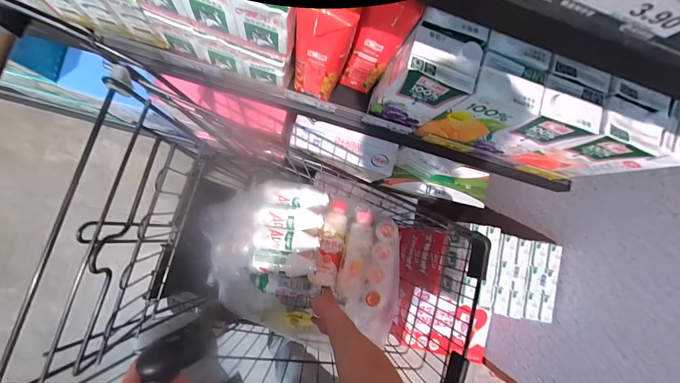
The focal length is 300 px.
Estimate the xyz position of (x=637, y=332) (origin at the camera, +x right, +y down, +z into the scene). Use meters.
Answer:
(0.582, 0.276, 0.590)

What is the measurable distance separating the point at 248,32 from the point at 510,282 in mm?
774

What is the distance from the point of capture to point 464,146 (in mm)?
551

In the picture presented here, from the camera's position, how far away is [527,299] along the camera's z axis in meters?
0.749

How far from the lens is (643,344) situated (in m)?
0.573

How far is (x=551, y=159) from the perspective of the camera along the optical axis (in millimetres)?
516

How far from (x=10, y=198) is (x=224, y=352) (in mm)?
1106

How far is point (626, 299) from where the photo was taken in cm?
62.5

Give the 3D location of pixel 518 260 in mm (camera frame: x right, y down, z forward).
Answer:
(446, 172, 753)

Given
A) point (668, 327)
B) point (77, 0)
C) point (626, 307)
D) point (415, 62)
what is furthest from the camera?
point (626, 307)

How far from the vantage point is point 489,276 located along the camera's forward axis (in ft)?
2.430

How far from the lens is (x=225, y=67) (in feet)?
1.568

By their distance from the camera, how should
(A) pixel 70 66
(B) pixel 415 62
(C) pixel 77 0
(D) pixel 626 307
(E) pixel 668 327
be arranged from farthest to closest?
(A) pixel 70 66 → (D) pixel 626 307 → (E) pixel 668 327 → (C) pixel 77 0 → (B) pixel 415 62

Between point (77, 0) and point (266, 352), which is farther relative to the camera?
point (266, 352)

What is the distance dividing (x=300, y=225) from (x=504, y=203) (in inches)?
29.90

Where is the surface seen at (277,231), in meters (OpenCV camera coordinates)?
(-0.134, 0.086, 0.646)

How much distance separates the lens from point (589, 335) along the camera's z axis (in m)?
0.663

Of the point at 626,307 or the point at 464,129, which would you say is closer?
the point at 464,129

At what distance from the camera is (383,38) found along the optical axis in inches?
15.05

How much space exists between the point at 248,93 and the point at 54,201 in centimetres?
113.0

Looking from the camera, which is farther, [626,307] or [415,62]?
[626,307]

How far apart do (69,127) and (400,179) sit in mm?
1213

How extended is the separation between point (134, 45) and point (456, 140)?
558 millimetres
